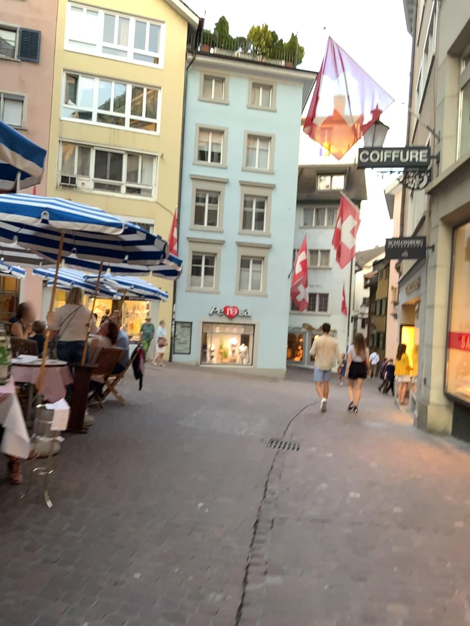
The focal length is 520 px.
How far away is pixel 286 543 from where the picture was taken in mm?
3408

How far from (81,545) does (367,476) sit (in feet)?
9.47

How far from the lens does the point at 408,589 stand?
2.85 m

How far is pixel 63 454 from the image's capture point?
487 cm

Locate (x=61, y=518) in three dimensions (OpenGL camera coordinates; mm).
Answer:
(-1122, -1379, -3398)

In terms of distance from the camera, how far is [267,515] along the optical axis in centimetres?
388

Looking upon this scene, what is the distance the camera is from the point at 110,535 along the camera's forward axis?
3.22 meters

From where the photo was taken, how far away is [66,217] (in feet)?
13.8

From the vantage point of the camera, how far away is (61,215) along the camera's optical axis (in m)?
4.16

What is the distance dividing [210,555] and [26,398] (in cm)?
156

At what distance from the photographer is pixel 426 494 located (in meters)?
4.52

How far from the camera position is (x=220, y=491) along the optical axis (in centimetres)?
433

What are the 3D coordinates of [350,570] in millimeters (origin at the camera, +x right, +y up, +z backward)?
(677, -1540, -3055)

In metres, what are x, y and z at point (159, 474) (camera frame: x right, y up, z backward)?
(-0.66, -1.48, -4.59)
